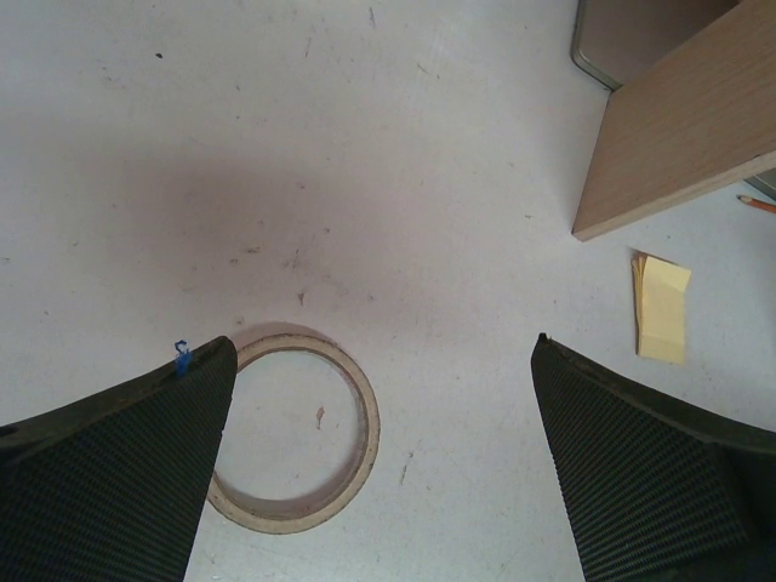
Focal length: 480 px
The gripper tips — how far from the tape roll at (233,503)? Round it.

Around 12 cm, I'd say.

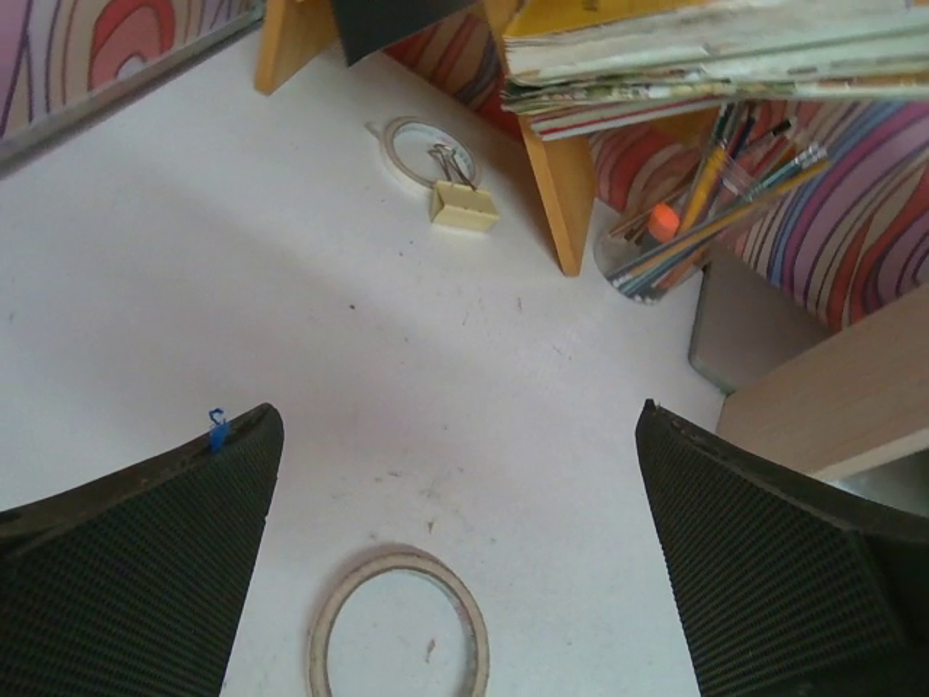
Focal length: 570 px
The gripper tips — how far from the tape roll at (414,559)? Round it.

Around 18 cm, I'd say.

